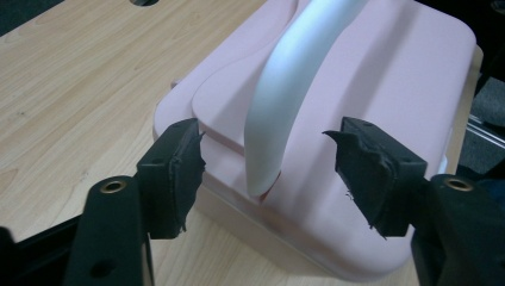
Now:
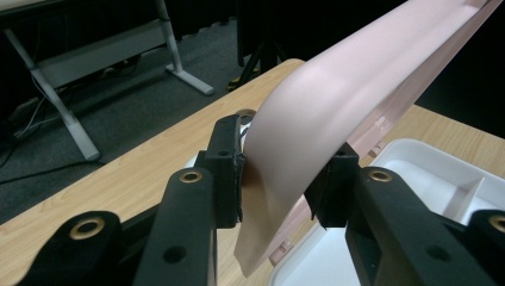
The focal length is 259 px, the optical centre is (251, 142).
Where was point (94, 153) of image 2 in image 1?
out of view
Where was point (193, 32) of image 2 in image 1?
out of view
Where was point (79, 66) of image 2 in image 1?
out of view
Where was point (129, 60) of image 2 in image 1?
out of view
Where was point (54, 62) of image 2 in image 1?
out of view
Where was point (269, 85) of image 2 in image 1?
out of view
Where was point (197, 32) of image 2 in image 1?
out of view
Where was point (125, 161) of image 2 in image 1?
out of view
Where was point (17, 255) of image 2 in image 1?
out of view
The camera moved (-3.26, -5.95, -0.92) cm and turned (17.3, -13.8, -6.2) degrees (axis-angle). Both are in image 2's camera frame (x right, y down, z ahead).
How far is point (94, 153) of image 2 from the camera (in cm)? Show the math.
In image 1: out of view, so can't triangulate
Depth by eye ≈ 132.3 cm
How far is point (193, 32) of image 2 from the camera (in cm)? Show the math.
In image 1: out of view, so can't triangulate
Depth by eye ≈ 225.6 cm
